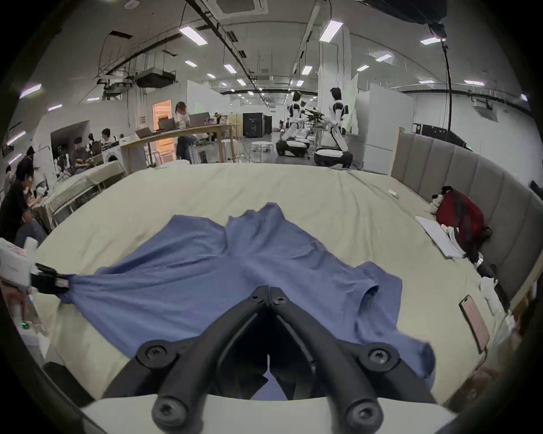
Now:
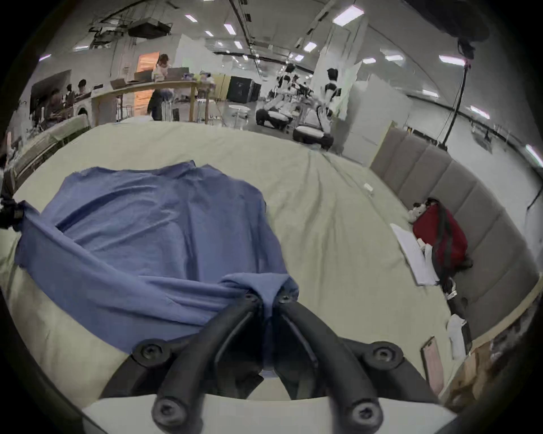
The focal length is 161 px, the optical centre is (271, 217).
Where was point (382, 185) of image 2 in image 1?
[404, 188]
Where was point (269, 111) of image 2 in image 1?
[287, 141]
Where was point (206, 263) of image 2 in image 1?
[298, 256]
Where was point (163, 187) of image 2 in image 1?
[242, 214]
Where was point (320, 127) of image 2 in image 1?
[337, 147]
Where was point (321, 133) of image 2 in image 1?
[341, 152]
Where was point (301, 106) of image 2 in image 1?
[315, 130]
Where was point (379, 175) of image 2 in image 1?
[400, 179]
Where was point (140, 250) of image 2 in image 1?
[244, 256]
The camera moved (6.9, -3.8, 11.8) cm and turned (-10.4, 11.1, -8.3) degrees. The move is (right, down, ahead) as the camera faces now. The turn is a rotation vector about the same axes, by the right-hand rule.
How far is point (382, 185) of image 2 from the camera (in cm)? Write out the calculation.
Match in image 1: (404, 188)
Lens distortion: too large to triangulate
Depth ≈ 70.2 cm
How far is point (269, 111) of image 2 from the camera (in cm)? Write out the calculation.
Match in image 1: (287, 141)
Lens distortion: too large to triangulate
Depth ≈ 287.7 cm
